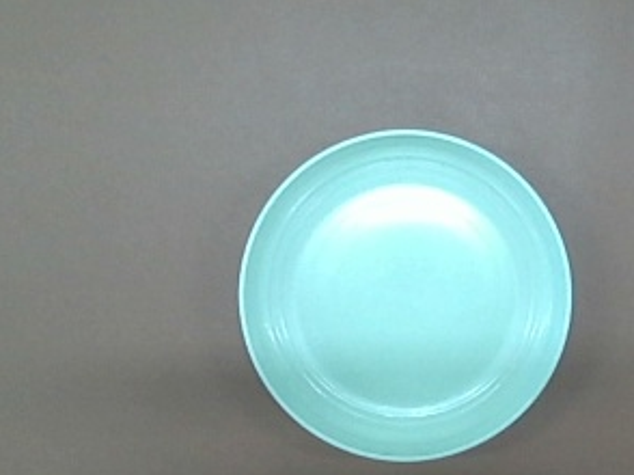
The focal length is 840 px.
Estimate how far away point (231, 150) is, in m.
0.507
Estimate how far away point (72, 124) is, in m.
0.503
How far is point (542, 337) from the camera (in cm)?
50.9
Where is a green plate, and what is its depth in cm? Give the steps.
Pixel: (406, 288)
Edge pixels: (288, 179), (520, 411)
Apparent size = √((520 - 288)² + (411 - 179)²) = 328 px
True size ≈ 19.6 cm
Distance from the camera = focal length × true size / apparent size = 840 × 19.6 / 328 = 50.2 cm
